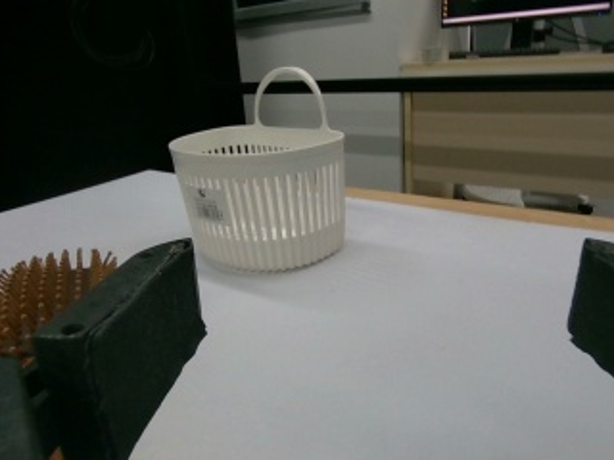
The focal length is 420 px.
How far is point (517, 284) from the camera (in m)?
0.31
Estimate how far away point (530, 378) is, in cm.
22.0
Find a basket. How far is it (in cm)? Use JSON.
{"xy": [261, 173], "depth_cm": 31.3}
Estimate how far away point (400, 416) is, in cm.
20.2
